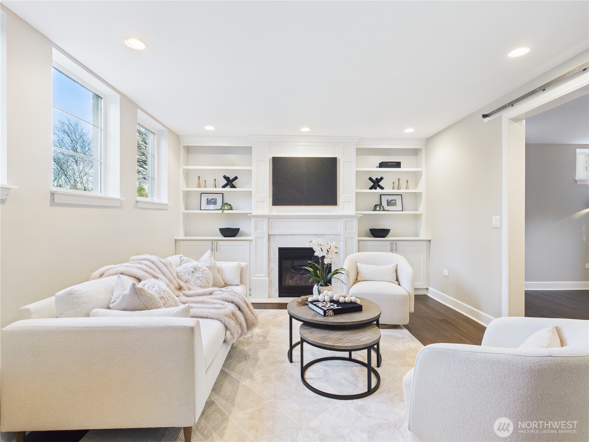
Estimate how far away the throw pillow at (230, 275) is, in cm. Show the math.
Edge pixels: (217, 268), (241, 268)
Real span ≈ 26.9 cm
Apparent span = 241 − 217 = 24 px
Focal length ≈ 280 px
Distance = focal length × real span / apparent span = 280 × 26.9 / 24 = 313.8 cm
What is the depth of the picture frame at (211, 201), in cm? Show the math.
Edge pixels: (200, 201), (223, 201)
Real span ≈ 38.1 cm
Apparent span = 223 − 200 = 23 px
Distance = focal length × real span / apparent span = 280 × 38.1 / 23 = 463.8 cm
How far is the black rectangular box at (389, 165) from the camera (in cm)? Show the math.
Edge pixels: (378, 164), (400, 164)
Real span ≈ 37.2 cm
Apparent span = 400 − 378 = 22 px
Distance = focal length × real span / apparent span = 280 × 37.2 / 22 = 473.5 cm
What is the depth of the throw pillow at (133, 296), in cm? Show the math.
Edge pixels: (109, 306), (164, 306)
Real span ≈ 33.5 cm
Apparent span = 164 − 109 = 55 px
Distance = focal length × real span / apparent span = 280 × 33.5 / 55 = 170.5 cm
